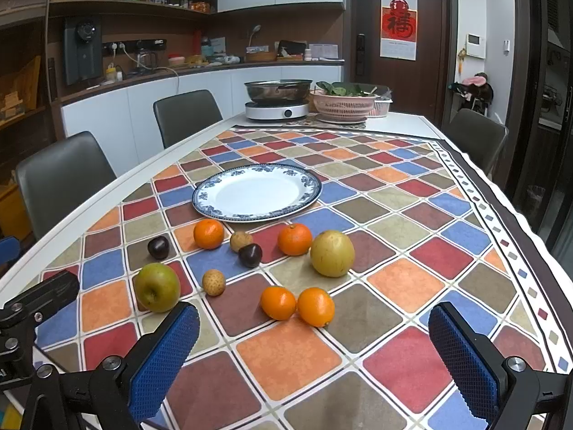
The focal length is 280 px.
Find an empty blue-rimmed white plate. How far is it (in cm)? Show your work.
Location: (258, 192)
Opposite edges: (191, 196), (321, 191)
Span in pixels = √((321 - 191)² + (196 - 191)²) = 130 px
Physical span ≈ 21.7 cm
Depth = focal length · physical span / span in pixels = 280 · 21.7 / 130 = 46.7 cm
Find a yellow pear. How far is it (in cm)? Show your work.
Location: (333, 252)
Opposite edges: (332, 230), (332, 278)
Span in pixels = 278 - 230 = 48 px
Physical span ≈ 5.0 cm
Depth = focal length · physical span / span in pixels = 280 · 5.0 / 48 = 29.2 cm
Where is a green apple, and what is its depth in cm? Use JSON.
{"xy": [157, 287], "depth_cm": 22.8}
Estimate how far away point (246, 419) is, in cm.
16.3
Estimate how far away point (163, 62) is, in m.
1.54
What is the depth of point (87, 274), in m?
0.28
